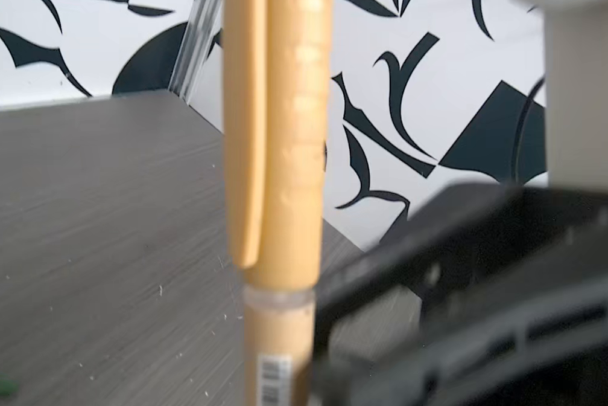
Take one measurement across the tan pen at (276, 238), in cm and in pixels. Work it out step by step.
Actual span ≈ 1.3 cm
Edge pixels: (229, 237), (320, 240)
Span in pixels = √((320 − 229)² + (240 − 237)²) = 91 px
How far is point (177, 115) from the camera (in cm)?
70.5
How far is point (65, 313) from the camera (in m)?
0.354
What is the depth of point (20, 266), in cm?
36.7
